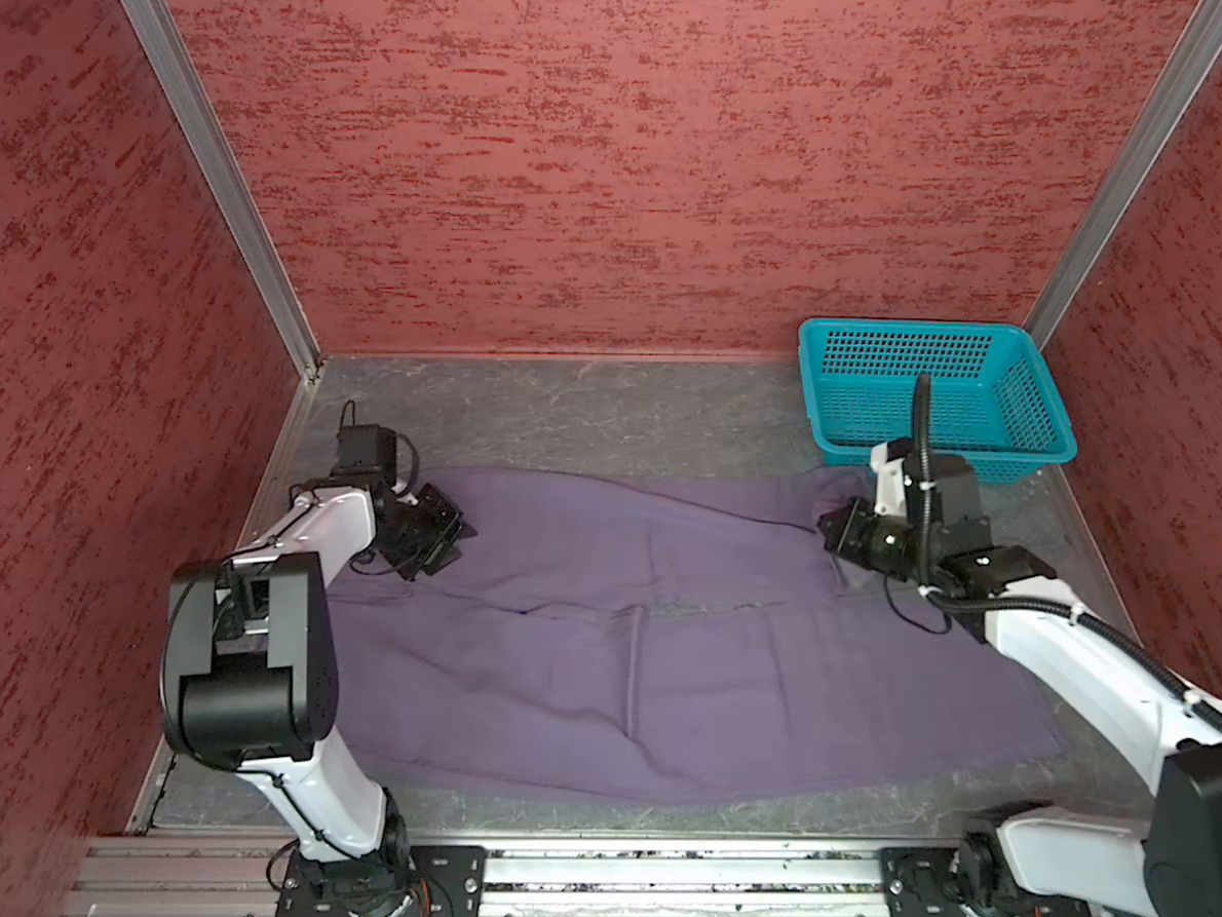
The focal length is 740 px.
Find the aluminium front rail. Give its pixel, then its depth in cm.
(124, 886), 76.4 cm
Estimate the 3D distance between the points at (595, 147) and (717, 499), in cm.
50.8
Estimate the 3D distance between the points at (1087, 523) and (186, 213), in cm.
131.7
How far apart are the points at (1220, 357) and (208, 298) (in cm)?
125.1
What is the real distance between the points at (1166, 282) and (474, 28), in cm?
90.8
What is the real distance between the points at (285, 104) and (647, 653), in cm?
82.1
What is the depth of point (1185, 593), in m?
0.912
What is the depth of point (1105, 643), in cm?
52.7
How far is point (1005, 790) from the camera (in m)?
0.824
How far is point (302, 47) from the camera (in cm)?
88.2
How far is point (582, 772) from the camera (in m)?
0.818
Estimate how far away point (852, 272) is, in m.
1.132
